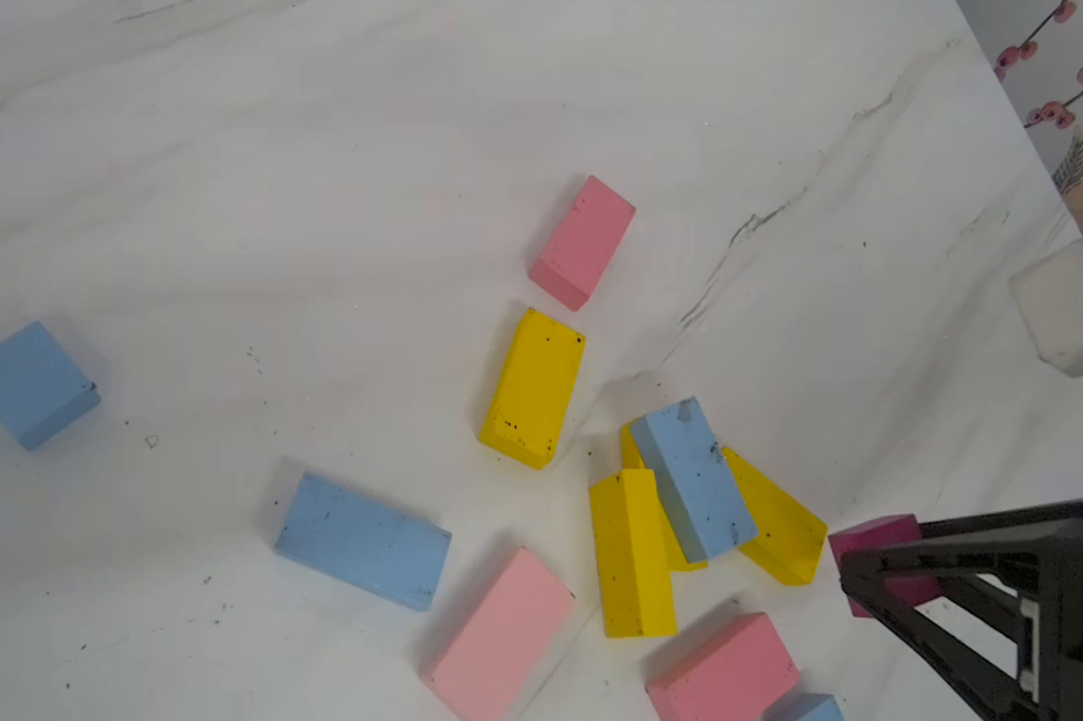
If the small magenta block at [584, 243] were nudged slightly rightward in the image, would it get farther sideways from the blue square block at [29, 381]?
yes
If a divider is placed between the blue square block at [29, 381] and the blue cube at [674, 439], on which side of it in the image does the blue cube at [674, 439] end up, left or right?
right
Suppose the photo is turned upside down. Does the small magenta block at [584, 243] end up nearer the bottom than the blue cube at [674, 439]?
yes
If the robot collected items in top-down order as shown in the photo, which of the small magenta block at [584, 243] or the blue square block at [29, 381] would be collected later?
the blue square block
